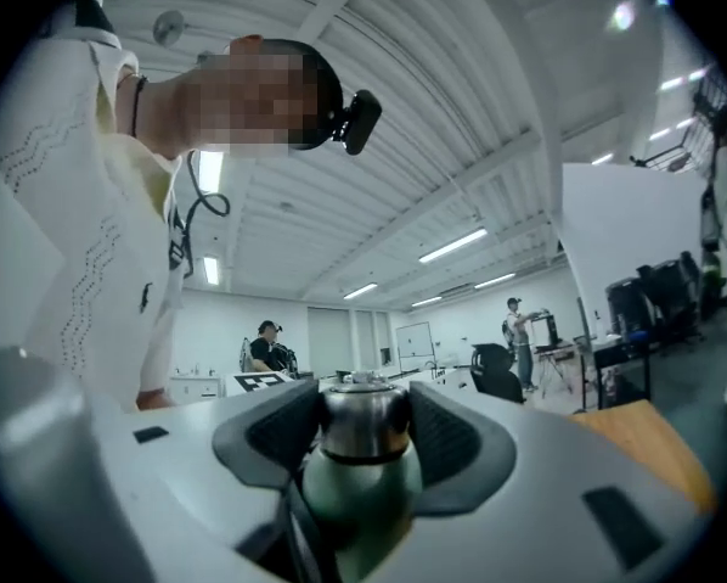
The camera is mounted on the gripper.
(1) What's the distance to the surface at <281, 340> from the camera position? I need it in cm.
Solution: 401.2 cm
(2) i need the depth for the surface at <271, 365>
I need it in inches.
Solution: 77.6 in
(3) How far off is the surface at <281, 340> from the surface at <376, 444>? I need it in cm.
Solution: 450.6 cm
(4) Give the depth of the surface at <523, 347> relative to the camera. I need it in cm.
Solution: 240.3 cm
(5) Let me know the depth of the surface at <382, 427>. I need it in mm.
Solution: 73 mm
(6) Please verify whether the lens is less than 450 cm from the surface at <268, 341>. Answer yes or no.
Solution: yes
